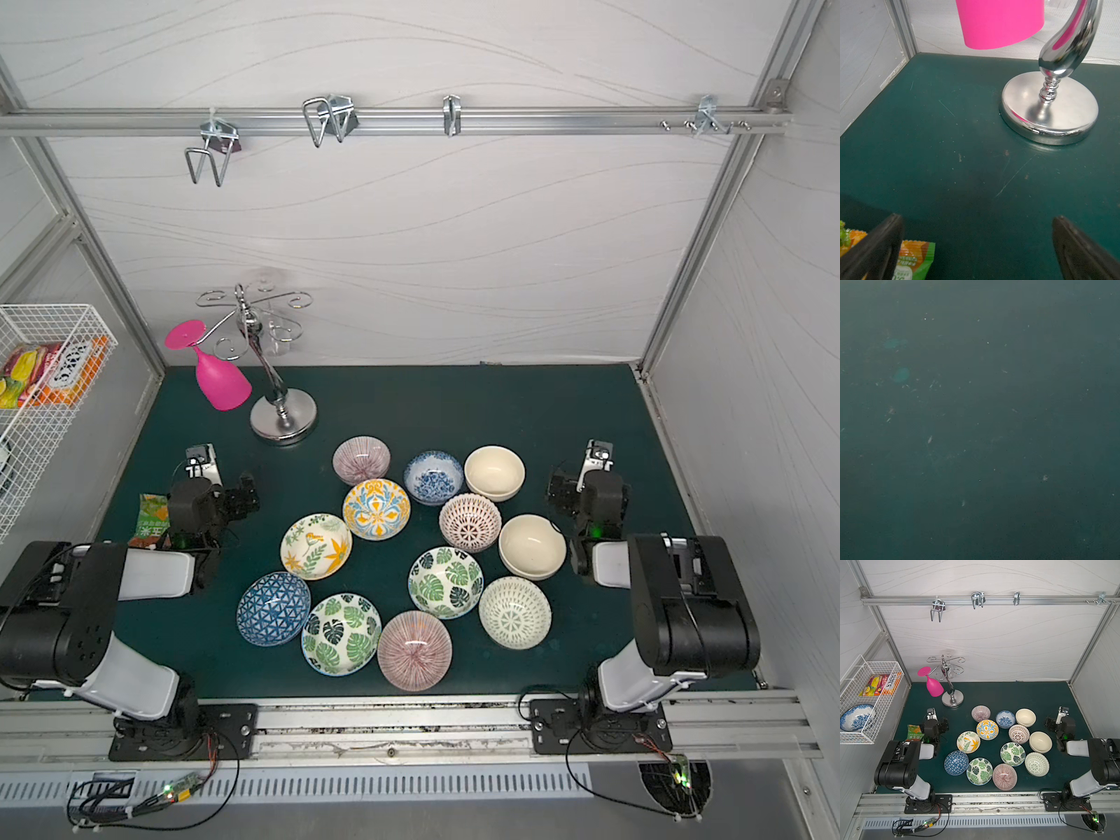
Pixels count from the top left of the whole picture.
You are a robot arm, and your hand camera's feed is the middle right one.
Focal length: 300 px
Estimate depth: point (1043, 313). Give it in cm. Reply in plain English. The camera sees point (1043, 313) at a depth of 31.5 centimeters.
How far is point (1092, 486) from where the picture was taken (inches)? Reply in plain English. The z-distance from the camera to point (1092, 486) is 7.3 inches.
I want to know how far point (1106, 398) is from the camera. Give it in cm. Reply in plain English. The estimated depth of point (1106, 398) from the camera is 22.8 centimeters.
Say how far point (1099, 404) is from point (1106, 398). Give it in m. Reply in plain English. The 3D distance between point (1099, 404) and point (1106, 398) comes to 0.009 meters.
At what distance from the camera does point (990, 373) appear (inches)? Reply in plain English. In camera coordinates, point (990, 373) has a depth of 10.6 inches.
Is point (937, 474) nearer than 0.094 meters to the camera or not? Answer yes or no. No
